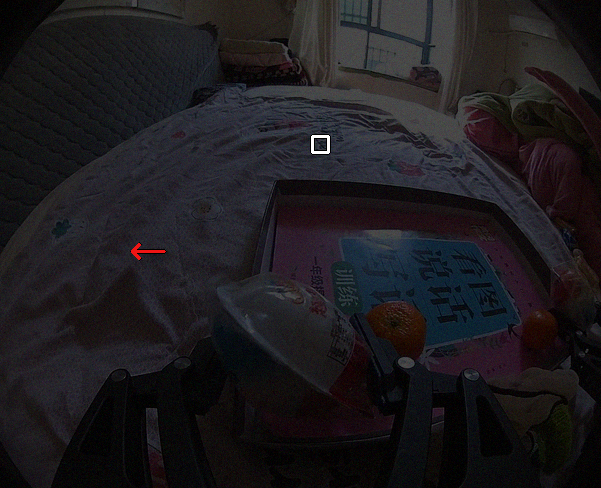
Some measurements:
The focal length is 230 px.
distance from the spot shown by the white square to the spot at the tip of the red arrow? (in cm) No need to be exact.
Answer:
34 cm.
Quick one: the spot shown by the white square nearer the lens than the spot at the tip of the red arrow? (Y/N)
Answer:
N.
